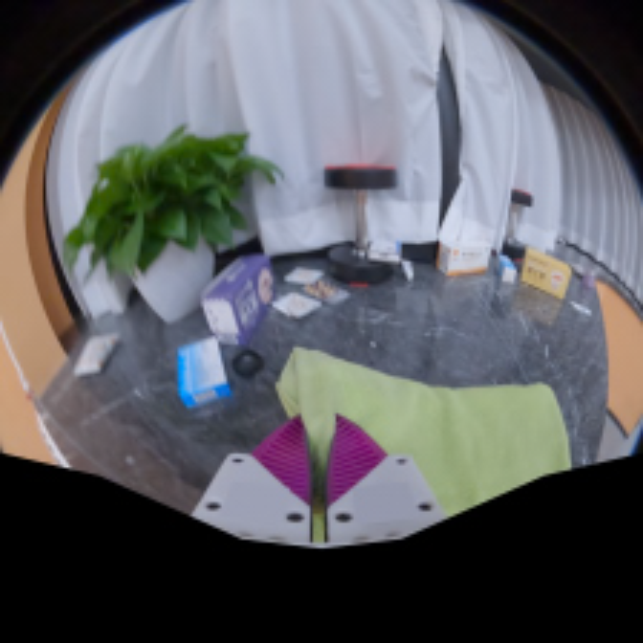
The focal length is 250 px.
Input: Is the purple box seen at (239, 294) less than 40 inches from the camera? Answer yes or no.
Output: Yes
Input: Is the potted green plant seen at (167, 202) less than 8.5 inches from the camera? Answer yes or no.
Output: No
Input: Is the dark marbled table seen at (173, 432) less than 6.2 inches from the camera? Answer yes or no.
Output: No
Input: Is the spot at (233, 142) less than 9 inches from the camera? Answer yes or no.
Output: No
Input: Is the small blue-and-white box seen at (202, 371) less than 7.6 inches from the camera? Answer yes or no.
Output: No
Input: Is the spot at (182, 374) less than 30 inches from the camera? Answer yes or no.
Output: Yes
